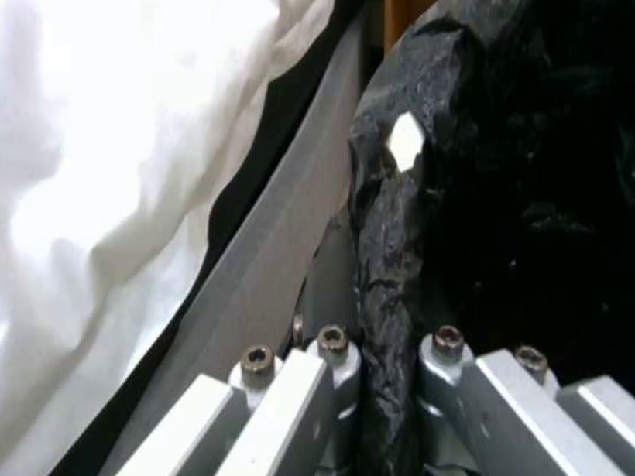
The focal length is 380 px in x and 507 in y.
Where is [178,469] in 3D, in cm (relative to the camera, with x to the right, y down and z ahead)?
(-2.5, 3.1, 6.7)

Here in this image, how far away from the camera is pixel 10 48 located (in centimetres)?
18.6

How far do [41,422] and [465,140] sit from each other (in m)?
0.256

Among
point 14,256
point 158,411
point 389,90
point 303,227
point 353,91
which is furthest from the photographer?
point 353,91

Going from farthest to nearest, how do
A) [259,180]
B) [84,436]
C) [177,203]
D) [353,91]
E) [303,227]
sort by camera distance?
[353,91], [303,227], [259,180], [84,436], [177,203]

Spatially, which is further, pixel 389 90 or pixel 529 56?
pixel 529 56

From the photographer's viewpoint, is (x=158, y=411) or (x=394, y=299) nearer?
(x=394, y=299)

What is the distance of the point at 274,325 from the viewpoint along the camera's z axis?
58.0 cm

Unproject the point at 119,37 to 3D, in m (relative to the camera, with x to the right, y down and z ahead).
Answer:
(-0.116, -0.088, 0.226)

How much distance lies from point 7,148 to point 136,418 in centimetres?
25.0

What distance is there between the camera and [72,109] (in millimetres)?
206

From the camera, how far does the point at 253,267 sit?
0.506 m

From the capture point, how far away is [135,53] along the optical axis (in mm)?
233

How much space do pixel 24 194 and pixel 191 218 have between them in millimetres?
118

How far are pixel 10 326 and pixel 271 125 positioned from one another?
436mm

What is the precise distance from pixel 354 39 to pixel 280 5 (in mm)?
546

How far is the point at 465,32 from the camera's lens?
128 mm

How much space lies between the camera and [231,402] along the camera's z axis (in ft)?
0.269

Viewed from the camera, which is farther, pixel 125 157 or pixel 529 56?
pixel 125 157

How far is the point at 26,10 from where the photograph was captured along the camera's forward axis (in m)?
0.191

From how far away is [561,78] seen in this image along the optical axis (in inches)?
6.17

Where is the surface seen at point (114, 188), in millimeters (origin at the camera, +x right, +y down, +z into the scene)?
(-117, -22, 223)

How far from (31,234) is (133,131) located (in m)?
0.069
